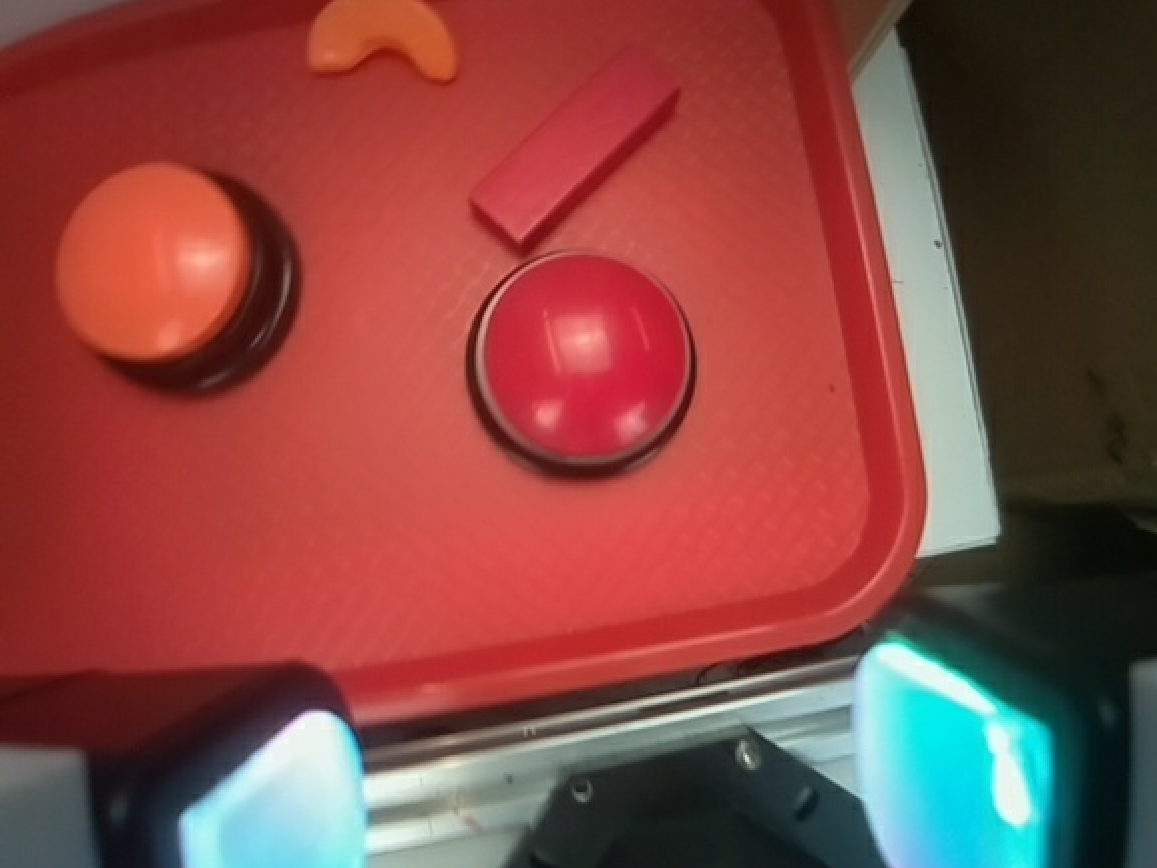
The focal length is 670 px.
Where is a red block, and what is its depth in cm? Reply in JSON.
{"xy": [559, 163], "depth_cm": 25.4}
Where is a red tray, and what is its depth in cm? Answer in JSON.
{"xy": [328, 515], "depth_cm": 25.5}
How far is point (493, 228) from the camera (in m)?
0.257
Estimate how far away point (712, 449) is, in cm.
26.4
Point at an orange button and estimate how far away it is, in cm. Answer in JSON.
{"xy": [153, 254], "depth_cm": 22.1}
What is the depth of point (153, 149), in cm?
25.8
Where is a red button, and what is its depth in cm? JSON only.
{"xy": [583, 344], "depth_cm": 23.0}
